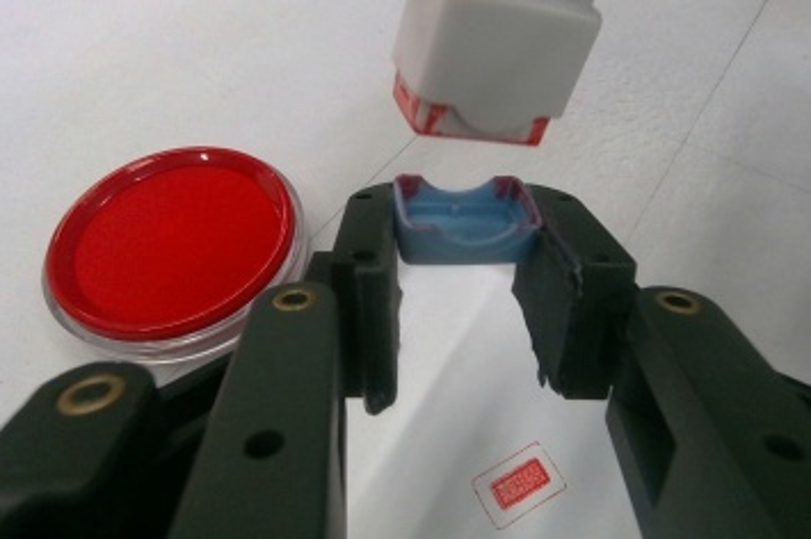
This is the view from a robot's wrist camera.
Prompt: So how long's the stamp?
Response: approximately 2.1 centimeters

